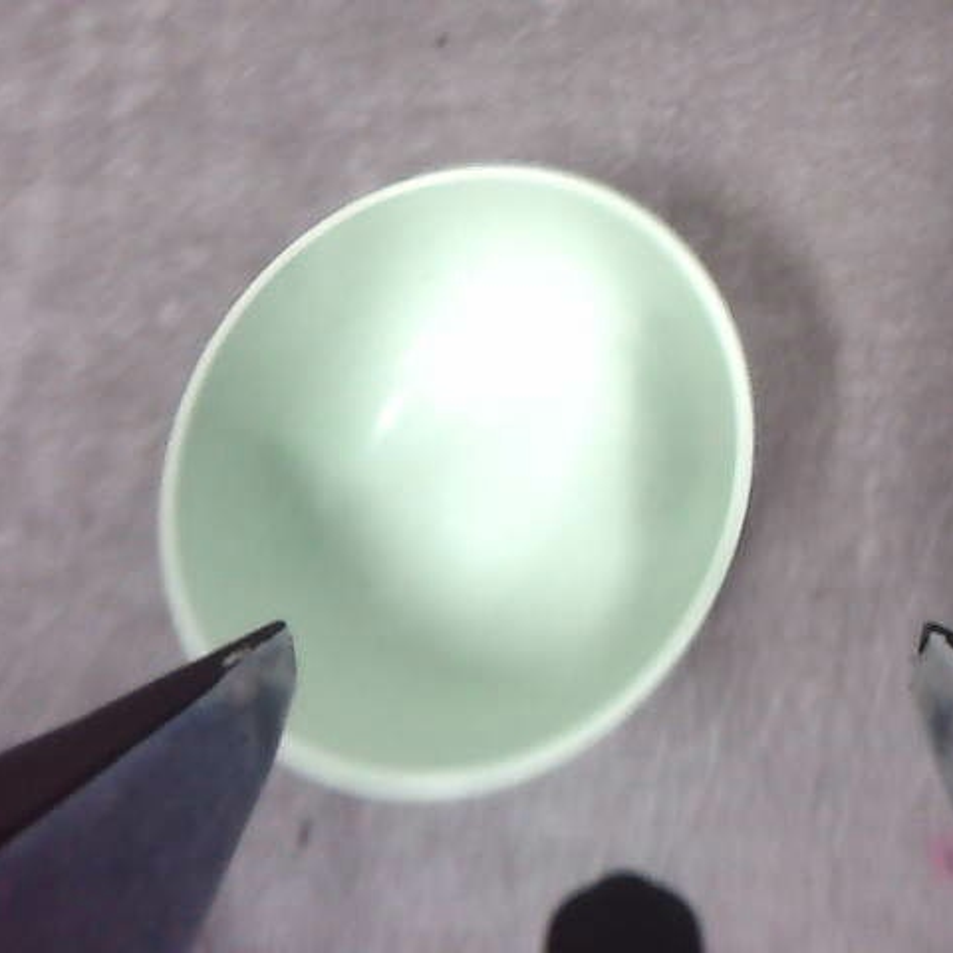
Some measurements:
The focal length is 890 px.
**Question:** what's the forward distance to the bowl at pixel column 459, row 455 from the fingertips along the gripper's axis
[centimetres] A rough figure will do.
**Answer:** Around 12cm to go.

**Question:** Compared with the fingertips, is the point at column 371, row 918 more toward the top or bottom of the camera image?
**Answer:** The point at column 371, row 918 is closer to the bottom edge than the fingertips.

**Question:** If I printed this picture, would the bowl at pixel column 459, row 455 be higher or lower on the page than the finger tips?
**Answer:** The bowl at pixel column 459, row 455 is higher in the picture.

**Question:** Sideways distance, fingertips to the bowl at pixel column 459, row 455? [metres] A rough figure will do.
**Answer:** For the bowl at pixel column 459, row 455: 0.04m to the left.

